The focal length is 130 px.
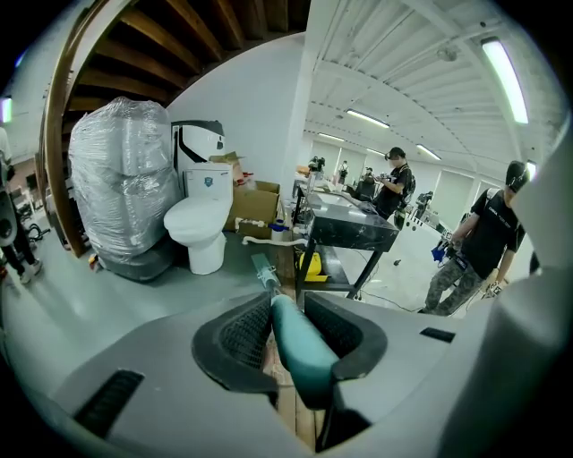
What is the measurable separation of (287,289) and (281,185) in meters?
1.382

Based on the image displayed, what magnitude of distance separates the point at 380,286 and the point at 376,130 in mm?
5191

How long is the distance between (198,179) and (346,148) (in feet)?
23.492

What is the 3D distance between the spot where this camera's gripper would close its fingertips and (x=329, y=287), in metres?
0.957

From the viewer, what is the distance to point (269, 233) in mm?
1435

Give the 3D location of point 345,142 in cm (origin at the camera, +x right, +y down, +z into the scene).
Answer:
(298.0, -420.1, 580.3)

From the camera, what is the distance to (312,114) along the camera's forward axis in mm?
4139

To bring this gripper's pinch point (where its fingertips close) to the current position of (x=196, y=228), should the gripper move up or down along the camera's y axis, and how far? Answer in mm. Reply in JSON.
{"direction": "up", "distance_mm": 45}

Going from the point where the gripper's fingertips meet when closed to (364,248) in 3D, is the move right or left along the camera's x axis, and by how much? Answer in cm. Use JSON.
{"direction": "right", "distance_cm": 45.4}

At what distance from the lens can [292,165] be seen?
259.6 centimetres

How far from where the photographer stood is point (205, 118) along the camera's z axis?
4.165 ft

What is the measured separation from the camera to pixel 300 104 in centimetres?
195.7

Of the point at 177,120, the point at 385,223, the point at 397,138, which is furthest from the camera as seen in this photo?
the point at 397,138

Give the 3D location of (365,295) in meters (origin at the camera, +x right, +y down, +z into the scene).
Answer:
(0.912, 0.779, 1.312)

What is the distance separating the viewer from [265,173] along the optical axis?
1.717m

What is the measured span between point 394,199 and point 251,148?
2.107 meters

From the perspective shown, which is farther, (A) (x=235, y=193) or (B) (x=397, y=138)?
(B) (x=397, y=138)

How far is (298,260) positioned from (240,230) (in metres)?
0.725

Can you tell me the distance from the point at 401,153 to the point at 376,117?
9.259ft

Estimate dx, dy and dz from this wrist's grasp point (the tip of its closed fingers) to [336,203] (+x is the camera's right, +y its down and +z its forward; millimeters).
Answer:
(373, -229, 861)

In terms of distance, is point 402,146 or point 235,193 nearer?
point 235,193

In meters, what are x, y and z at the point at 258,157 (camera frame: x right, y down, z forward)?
(-0.341, -0.882, 1.606)

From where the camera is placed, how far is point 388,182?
5.292 ft

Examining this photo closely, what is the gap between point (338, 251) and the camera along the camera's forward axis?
2.064 meters

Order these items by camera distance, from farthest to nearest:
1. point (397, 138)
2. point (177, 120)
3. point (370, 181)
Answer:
point (397, 138) → point (370, 181) → point (177, 120)

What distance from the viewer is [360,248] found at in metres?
0.721
